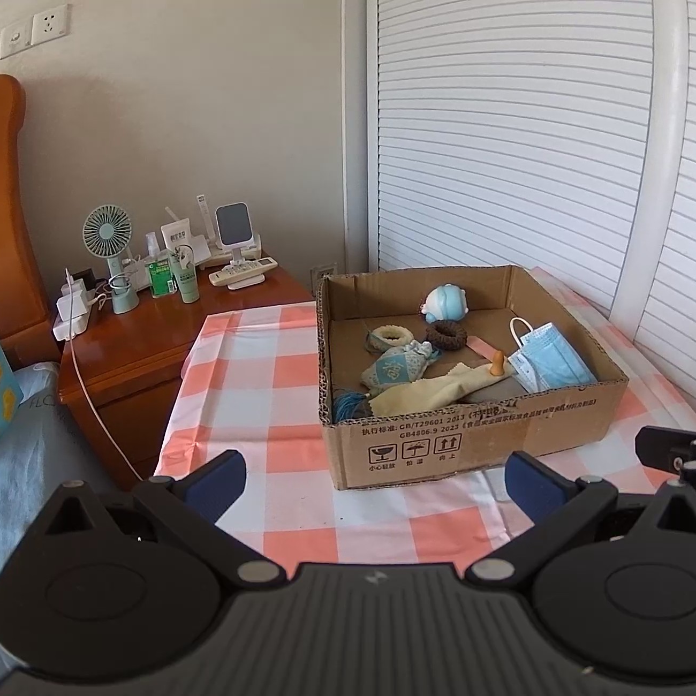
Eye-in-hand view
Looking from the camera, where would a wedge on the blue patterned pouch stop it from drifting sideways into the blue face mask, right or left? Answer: right
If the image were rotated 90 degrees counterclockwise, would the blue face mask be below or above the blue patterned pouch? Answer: above
